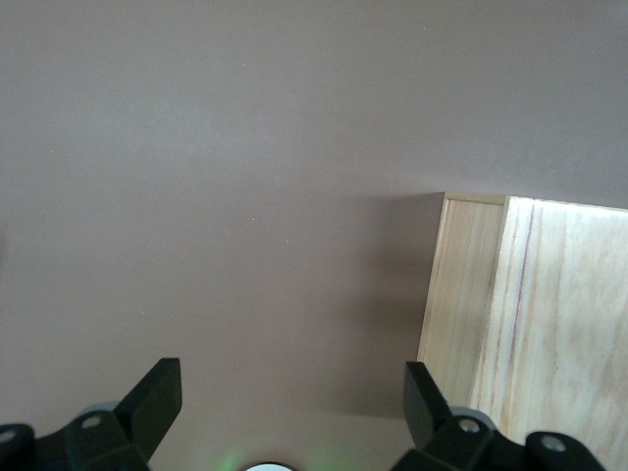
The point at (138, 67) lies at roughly 59.0 centimeters from the camera.
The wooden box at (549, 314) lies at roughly 43.5 centimeters from the camera.
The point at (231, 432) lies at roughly 67.5 centimeters from the camera.
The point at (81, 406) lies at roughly 66.3 centimeters from the camera.
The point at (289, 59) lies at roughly 59.2 centimeters from the camera.
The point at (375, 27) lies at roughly 58.8 centimeters from the camera.
